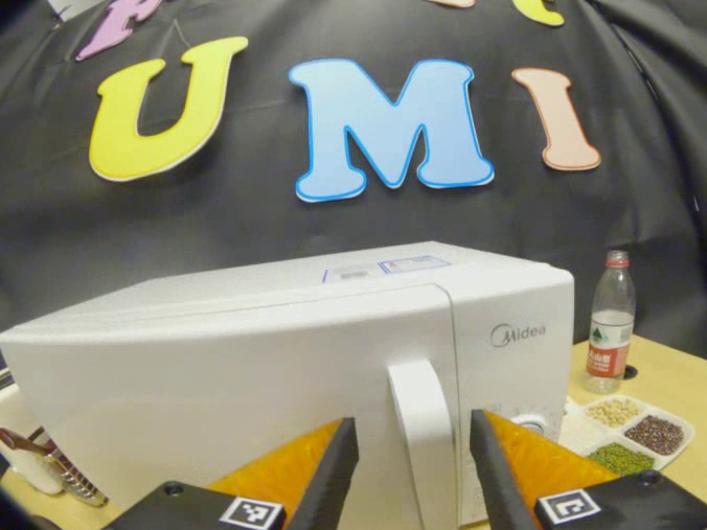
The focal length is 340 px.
Of the microwave at column 234, row 387 and the bottle at column 608, row 314, the one farther from the camera is the bottle.
Of point column 225, row 297 and point column 543, row 285, the one farther from the camera is point column 225, row 297.
Of point column 159, row 99 and point column 441, row 322, the one farther from the camera is point column 159, row 99.
